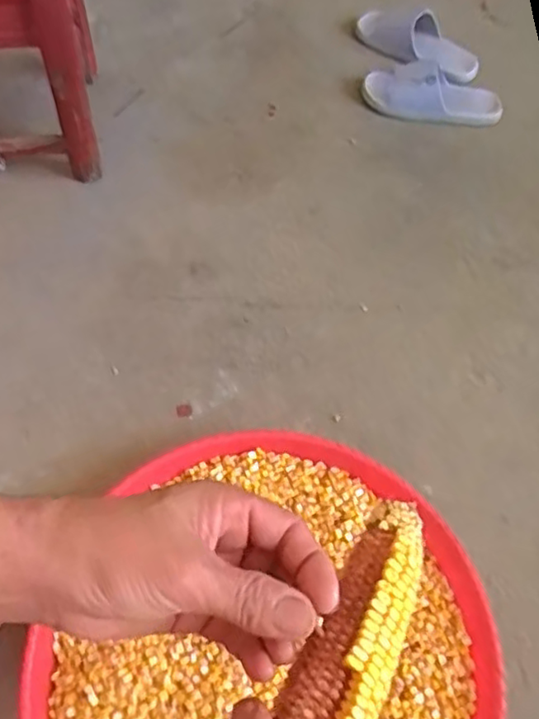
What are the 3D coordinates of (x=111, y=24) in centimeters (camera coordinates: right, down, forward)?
(-31.6, -67.1, 123.2)

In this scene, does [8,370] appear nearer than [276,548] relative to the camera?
No

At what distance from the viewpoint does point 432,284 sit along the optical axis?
91.1 centimetres

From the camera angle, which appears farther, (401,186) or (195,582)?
(401,186)

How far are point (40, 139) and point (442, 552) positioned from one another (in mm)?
804

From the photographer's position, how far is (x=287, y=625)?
0.853 ft

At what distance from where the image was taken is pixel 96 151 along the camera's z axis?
38.24 inches

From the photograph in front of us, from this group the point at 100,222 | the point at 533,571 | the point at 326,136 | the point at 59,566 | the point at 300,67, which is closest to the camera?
the point at 59,566

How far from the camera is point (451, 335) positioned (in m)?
0.878

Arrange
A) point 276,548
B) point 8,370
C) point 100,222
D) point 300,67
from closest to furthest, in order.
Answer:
point 276,548 < point 8,370 < point 100,222 < point 300,67

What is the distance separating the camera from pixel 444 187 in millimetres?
1016

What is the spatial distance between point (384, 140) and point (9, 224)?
2.070 ft

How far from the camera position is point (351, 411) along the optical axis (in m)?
0.809

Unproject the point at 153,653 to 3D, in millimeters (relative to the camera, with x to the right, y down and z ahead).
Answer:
(-116, 295, 625)

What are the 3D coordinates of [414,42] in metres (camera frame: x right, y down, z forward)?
(0.281, -0.614, 1.190)

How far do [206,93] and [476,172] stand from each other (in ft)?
1.662

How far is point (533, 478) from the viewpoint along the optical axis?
2.551 ft

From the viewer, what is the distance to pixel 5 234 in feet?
3.034

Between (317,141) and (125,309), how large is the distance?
0.450m

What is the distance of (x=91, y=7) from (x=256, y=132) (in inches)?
18.68

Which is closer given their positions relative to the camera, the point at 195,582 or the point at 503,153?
the point at 195,582

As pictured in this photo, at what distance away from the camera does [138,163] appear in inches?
39.82

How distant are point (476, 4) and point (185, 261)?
2.998 feet
